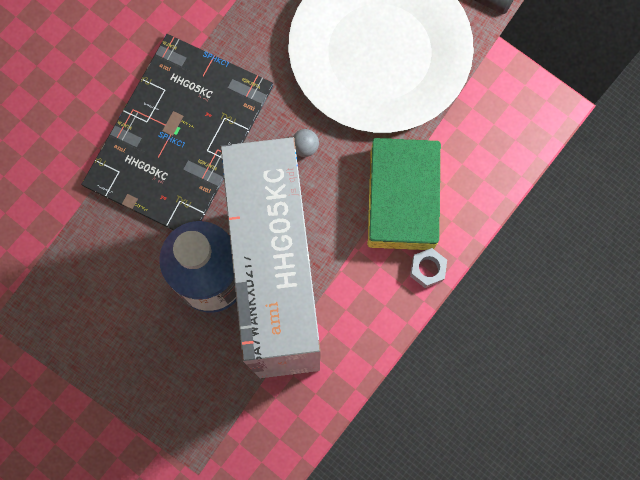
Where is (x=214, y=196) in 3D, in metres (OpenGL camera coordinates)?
(-0.105, 0.043, -0.897)

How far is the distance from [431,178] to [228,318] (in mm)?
238

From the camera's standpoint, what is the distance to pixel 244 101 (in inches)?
35.84

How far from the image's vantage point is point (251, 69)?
36.52 inches

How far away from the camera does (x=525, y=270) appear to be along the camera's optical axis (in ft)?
5.983

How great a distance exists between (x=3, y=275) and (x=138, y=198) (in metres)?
0.151

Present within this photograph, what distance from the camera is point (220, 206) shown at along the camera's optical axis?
2.941 ft

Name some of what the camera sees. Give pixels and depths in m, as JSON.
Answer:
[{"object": "box", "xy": [270, 258], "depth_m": 0.678}, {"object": "sponge", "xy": [404, 194], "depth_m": 0.862}]

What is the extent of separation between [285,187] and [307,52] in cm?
27.3

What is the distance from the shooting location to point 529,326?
5.903 feet

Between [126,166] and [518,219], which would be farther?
[518,219]

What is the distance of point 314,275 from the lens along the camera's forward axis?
0.882 meters

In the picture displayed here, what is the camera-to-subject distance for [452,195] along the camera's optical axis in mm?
900

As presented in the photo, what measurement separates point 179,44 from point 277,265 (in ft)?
1.144

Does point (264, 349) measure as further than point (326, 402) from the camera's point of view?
No

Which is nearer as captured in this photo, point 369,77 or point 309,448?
point 309,448

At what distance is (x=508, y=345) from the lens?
1791 millimetres

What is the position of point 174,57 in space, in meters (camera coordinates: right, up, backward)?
(-0.149, 0.187, -0.920)
